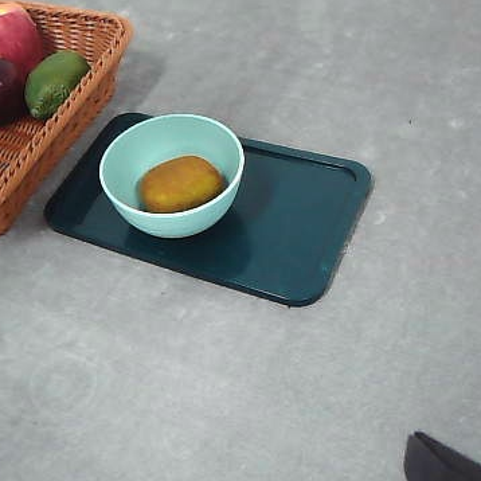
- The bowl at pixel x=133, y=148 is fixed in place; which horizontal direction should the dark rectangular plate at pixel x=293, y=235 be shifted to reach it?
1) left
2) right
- 1) left
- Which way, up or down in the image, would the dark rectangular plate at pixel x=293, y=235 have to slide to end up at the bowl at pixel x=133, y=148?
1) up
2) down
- 1) up
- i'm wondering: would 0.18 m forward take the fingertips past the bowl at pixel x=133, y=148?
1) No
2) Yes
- 1) No
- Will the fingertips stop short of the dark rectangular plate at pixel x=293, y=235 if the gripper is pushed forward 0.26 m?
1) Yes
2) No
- 1) Yes
